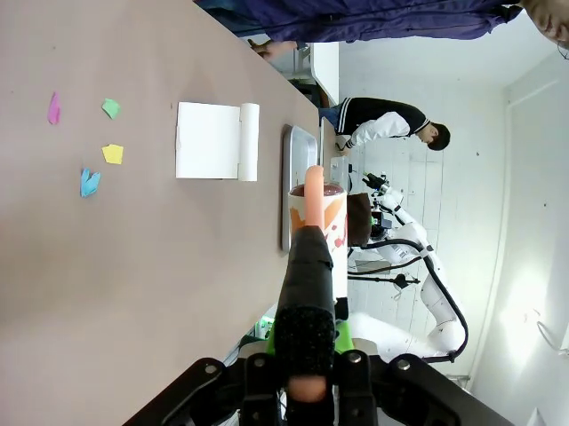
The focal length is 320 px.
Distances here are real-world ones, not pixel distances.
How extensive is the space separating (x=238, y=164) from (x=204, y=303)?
0.756 ft

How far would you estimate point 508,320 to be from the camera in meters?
2.83

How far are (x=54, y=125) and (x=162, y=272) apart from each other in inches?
9.12

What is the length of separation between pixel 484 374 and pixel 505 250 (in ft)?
5.14

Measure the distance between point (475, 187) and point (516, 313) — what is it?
1.57 m

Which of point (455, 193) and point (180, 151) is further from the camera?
point (455, 193)

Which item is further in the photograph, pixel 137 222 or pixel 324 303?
pixel 137 222

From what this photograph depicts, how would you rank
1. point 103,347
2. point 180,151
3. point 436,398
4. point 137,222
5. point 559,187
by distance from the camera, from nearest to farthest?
point 436,398
point 103,347
point 137,222
point 180,151
point 559,187

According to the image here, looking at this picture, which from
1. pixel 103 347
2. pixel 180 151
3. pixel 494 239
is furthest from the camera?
pixel 494 239

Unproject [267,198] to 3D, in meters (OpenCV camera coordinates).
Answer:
(-0.040, -0.045, 0.740)

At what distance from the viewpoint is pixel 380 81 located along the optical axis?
3.68m

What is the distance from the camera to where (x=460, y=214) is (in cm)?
350.7

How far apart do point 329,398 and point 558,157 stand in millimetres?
3114

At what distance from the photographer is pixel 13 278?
0.19 m

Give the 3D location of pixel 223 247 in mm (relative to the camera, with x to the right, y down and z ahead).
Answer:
(-106, 51, 556)

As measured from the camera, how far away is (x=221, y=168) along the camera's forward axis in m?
0.43

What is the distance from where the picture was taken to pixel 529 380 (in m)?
2.02

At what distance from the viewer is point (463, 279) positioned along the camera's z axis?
11.640 feet

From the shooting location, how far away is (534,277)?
237.3 centimetres

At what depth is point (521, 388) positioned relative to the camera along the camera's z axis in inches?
83.29

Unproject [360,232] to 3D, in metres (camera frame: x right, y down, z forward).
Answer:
(0.235, 0.047, 0.979)

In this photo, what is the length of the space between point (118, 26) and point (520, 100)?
392.7 cm
